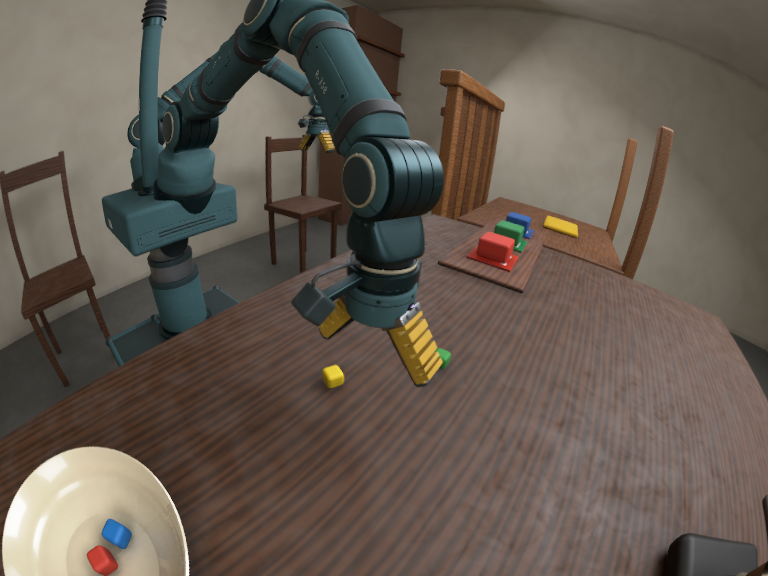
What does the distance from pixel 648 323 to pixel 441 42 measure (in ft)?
11.84

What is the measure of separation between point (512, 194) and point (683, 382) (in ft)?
10.03

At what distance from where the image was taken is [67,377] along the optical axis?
1.06 meters

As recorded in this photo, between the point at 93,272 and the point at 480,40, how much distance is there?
4.19 metres

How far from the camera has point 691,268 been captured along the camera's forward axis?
2.22 m

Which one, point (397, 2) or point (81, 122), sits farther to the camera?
point (397, 2)

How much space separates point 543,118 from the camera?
2634mm

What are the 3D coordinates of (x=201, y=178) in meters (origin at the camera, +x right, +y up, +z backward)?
(-0.413, 0.248, -0.608)

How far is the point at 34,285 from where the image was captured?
91.8 centimetres

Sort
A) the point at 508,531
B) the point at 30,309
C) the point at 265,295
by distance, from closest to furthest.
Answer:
the point at 508,531 < the point at 265,295 < the point at 30,309

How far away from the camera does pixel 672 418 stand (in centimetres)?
36.6

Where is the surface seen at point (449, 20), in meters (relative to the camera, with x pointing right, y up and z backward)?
(0.740, 3.023, -2.640)

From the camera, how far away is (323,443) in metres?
0.35

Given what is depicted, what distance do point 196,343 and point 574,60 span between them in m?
3.66

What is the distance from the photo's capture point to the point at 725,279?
77.68 inches

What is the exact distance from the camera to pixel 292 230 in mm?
3155

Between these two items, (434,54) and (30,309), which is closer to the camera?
(30,309)

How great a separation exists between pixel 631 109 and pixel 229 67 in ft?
11.28

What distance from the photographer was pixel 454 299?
0.68 meters

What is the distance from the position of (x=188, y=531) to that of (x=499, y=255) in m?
0.86

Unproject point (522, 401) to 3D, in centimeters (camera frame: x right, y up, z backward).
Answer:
(20.8, -17.1, -42.5)

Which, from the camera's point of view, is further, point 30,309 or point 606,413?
point 30,309

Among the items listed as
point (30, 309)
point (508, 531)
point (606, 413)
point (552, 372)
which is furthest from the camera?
point (30, 309)
